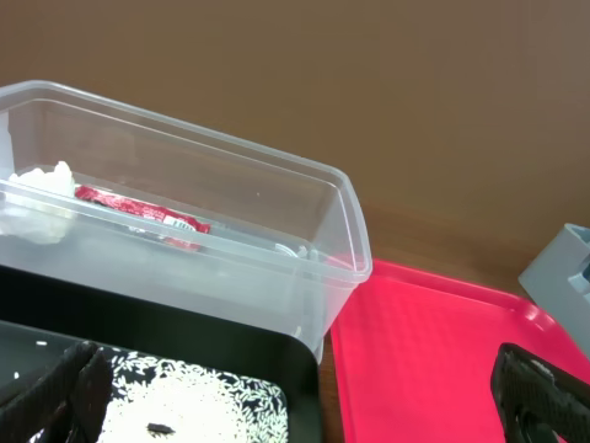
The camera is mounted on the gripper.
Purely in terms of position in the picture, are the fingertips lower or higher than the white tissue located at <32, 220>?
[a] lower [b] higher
[a] lower
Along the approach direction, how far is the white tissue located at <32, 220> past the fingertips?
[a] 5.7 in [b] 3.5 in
[a] 5.7 in
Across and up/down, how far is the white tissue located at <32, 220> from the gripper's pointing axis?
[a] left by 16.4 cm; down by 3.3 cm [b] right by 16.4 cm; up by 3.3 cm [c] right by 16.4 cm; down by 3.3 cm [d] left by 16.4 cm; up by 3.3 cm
[a] left by 16.4 cm; down by 3.3 cm
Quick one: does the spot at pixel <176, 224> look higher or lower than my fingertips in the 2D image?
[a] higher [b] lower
[a] higher
